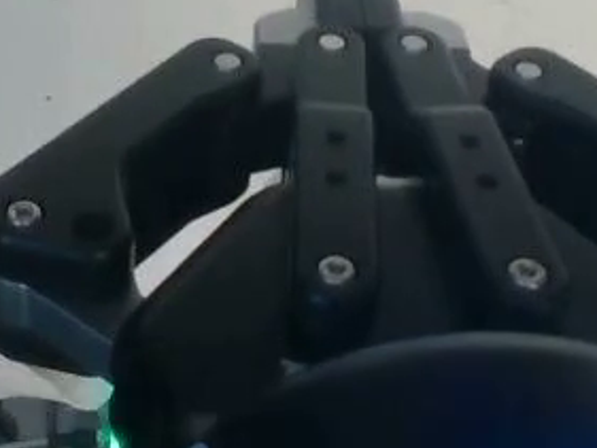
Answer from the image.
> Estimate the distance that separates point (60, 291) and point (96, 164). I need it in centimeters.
~1.8 cm.
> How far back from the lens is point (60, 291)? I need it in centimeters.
~15.5 cm.
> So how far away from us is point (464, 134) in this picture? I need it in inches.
~6.4 in.
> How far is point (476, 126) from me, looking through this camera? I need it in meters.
~0.163 m.
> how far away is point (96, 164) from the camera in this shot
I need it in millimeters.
~162 mm.
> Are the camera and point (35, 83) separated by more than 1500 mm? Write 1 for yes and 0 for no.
0
